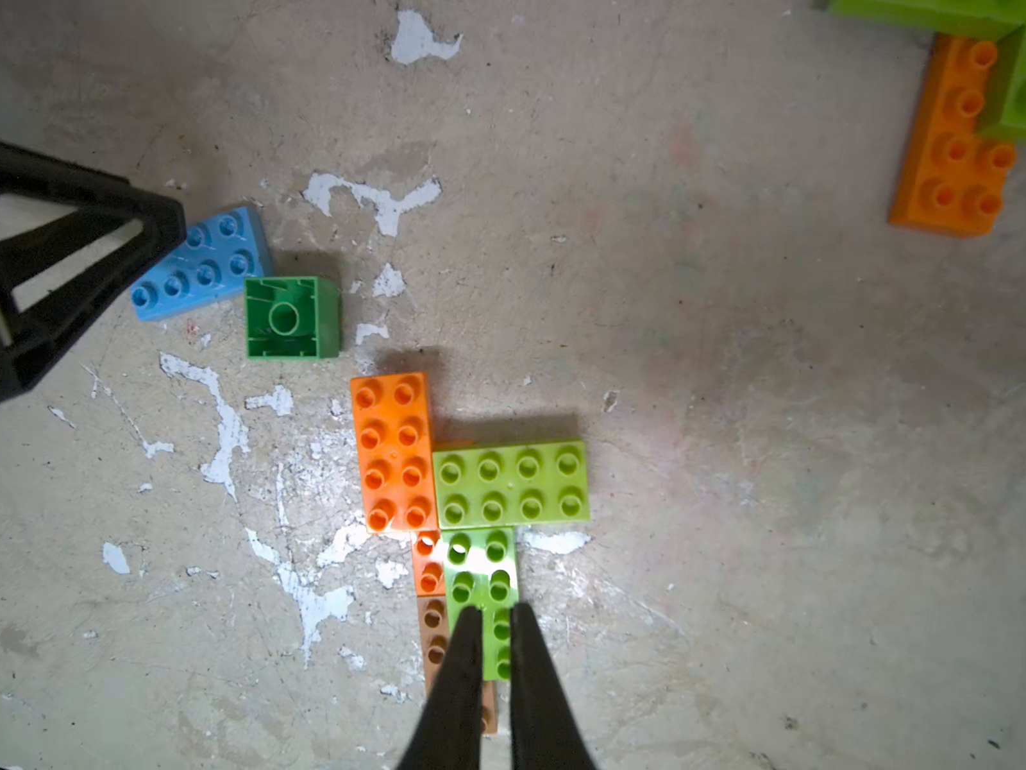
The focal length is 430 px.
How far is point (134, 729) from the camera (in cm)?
22.6
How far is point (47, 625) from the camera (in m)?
0.224
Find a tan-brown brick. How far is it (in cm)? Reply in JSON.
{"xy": [433, 634], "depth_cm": 19.9}
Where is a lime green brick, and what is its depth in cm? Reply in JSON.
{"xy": [512, 490], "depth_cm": 18.0}
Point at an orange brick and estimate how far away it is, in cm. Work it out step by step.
Position in the image: (393, 453)
Opposite edges: (358, 457), (431, 451)
Size in pixels = √((431 - 358)² + (457 - 451)²) = 73 px
True size ≈ 3.2 cm
Distance = focal length · true size / size in pixels = 430 · 3.2 / 73 = 18.8 cm
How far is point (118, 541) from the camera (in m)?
0.217
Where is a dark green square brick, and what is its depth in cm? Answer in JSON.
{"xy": [292, 319], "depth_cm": 18.6}
